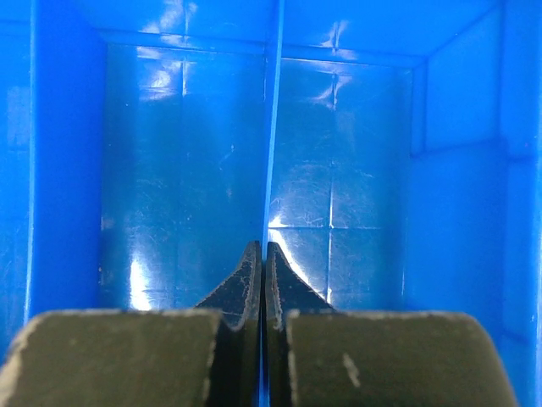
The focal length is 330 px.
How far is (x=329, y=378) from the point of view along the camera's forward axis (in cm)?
3.1

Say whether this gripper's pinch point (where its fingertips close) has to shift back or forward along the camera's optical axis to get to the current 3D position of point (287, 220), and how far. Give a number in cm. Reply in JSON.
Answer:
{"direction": "forward", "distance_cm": 3.4}

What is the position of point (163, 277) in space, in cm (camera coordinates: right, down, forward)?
(-5.6, 3.9, 17.6)

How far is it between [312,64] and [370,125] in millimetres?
47

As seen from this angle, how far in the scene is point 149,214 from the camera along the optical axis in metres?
0.175

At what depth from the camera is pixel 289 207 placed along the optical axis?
0.184m

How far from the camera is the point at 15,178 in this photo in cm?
16.6

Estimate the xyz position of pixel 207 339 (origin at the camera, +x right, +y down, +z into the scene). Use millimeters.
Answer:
(-6, 14, 33)

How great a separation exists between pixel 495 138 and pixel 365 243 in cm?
8.2

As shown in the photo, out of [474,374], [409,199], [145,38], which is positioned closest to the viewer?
[474,374]

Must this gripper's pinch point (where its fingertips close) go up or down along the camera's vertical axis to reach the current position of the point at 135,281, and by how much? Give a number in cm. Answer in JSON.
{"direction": "down", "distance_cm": 2.0}

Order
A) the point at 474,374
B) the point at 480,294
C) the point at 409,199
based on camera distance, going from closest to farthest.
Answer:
the point at 474,374 < the point at 480,294 < the point at 409,199

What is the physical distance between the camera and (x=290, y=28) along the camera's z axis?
16.5cm

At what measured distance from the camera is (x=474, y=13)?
0.150 m

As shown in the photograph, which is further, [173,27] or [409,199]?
[409,199]

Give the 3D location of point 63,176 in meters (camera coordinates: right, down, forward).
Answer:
(-0.086, -0.012, 0.138)

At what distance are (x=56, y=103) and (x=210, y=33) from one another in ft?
0.265

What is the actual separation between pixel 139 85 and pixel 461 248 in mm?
182

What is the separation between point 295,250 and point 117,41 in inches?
5.70

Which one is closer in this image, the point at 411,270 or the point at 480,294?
the point at 480,294

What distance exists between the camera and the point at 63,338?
0.033 m

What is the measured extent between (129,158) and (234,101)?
0.206ft

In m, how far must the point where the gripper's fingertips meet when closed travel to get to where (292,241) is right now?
0.038

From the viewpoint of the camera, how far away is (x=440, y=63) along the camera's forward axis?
17.3cm

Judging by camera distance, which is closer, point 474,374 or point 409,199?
point 474,374

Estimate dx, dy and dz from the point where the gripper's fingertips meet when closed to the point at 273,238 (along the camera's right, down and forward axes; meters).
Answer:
(0.004, -0.002, 0.033)

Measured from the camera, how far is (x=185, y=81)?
0.576 feet
